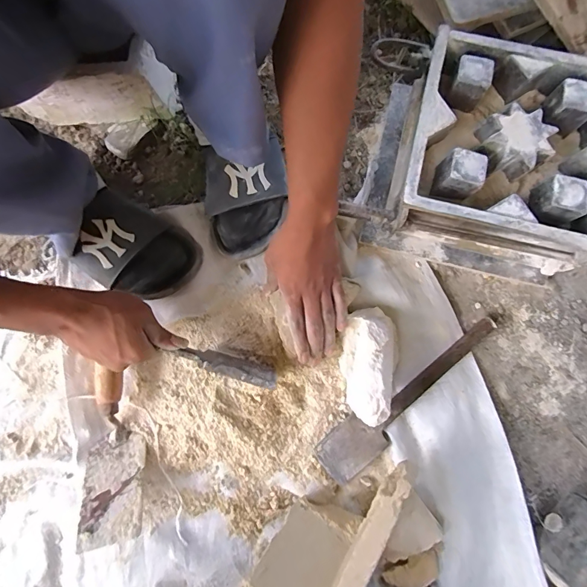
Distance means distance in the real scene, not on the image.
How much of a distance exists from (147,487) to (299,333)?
0.26 m

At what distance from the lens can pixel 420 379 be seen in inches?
20.34

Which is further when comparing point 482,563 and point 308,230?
point 482,563

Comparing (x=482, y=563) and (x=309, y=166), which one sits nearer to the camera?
(x=309, y=166)

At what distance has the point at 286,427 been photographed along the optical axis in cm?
52.5

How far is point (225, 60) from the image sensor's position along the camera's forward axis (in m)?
0.25

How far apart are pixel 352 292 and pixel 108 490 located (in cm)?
37.0

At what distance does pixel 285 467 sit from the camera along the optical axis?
1.707ft

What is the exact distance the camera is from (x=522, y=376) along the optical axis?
0.52 meters

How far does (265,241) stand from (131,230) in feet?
0.55

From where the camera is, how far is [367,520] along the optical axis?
42.1cm

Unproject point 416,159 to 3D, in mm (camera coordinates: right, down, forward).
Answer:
(136, -151, 406)

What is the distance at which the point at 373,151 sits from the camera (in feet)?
1.78

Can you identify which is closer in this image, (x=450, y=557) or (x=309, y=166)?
(x=309, y=166)

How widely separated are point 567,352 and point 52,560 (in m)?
0.68

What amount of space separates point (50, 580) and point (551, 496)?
0.60 metres

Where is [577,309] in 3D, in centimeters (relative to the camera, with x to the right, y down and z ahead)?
(38.1, 1.5, 52.4)

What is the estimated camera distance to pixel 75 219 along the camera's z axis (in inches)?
15.41

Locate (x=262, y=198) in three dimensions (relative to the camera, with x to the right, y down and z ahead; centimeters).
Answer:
(-4.1, -13.1, 49.8)

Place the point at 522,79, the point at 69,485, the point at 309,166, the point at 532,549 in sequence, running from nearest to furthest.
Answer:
the point at 309,166 < the point at 522,79 < the point at 532,549 < the point at 69,485

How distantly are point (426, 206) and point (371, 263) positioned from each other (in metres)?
0.13

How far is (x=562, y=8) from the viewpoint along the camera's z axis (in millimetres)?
461

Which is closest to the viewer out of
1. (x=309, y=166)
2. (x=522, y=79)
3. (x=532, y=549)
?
(x=309, y=166)
